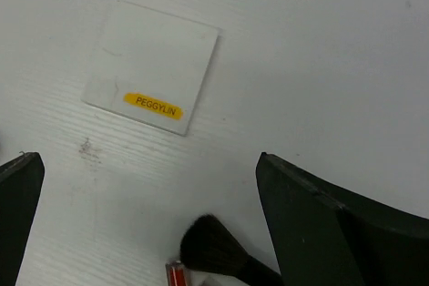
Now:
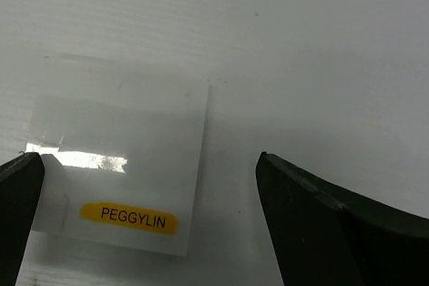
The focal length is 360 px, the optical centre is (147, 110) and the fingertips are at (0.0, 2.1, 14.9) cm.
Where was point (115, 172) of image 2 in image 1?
[149, 76]
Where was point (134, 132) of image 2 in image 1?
[165, 55]
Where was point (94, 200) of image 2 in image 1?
[133, 91]
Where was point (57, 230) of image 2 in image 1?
[108, 106]
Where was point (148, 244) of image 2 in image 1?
[163, 123]
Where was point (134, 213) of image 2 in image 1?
[156, 103]
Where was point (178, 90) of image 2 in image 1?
[196, 33]
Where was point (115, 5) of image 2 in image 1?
out of view
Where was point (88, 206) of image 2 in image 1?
[129, 94]
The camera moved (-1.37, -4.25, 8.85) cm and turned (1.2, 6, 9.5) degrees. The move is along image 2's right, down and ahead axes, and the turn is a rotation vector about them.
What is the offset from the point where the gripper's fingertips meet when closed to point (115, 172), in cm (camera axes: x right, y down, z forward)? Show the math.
Match in image 1: (149, 76)
Lens distortion: small
Corrected for the turn = (149, 76) rotated by (-1.2, -6, -9.5) degrees = (106, 87)
Shift in y = 87 - 172 = -85 px
Pixels from centre = 87 - 110 = -23 px
Depth = (focal length * move down - pixels from centre * move ahead) / shift = (360 * (-4.25) - (-23) * 8.85) / (-85) = (-1530 - (-203.55)) / (-85) = -1326.45 / (-85) = 15.6 cm
Right of the camera = (x - centre x) * depth / focal length = (115 - 147) * 15.6 / 360 = -1.4 cm
Down from the camera = (y - centre y) * depth / focal length = (172 - 110) * 15.6 / 360 = 2.7 cm
Offset = (right, down, depth) - fingertips = (-1.4, 2.7, 15.6) - (0.0, 2.1, 14.9) = (-1.4, 0.6, 0.7) cm
Between the fingers? yes
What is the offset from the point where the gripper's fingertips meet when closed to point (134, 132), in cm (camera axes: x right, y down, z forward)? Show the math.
Match in image 1: (165, 55)
Lens distortion: small
Corrected for the turn = (165, 55) rotated by (-1.2, -6, -9.5) degrees = (119, 63)
Shift in y = 63 - 132 = -69 px
Pixels from centre = 63 - 110 = -47 px
Depth = (focal length * move down - pixels from centre * move ahead) / shift = (360 * (-4.25) - (-47) * 8.85) / (-69) = (-1530 - (-415.95)) / (-69) = -1114.05 / (-69) = 16.1 cm
Right of the camera = (x - centre x) * depth / focal length = (134 - 147) * 16.1 / 360 = -0.6 cm
Down from the camera = (y - centre y) * depth / focal length = (132 - 110) * 16.1 / 360 = 1.0 cm
Offset = (right, down, depth) - fingertips = (-0.6, 1.0, 16.1) - (0.0, 2.1, 14.9) = (-0.6, -1.1, 1.2) cm
Between the fingers? no
